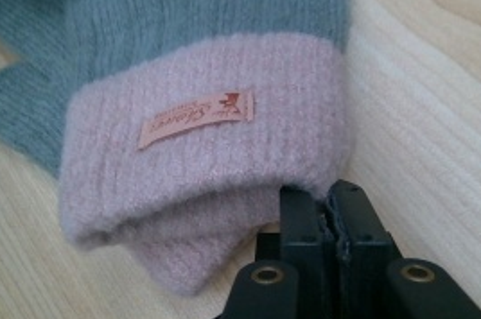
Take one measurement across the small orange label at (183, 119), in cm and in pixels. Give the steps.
Physical size ≈ 3.4 cm
Opposite edges: (142, 131), (251, 102)
Size in pixels = sqrt((251 - 142)^2 + (131 - 102)^2) = 113 px
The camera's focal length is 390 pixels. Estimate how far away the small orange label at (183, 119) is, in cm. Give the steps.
Distance = focal length * physical size / size in pixels = 390 * 3.4 / 113 = 11.7 cm
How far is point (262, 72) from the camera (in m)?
0.12
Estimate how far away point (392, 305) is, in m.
0.07
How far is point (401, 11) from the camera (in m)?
0.15
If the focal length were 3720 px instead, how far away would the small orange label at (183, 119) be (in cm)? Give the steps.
Distance = focal length * physical size / size in pixels = 3720 * 3.4 / 113 = 111.9 cm
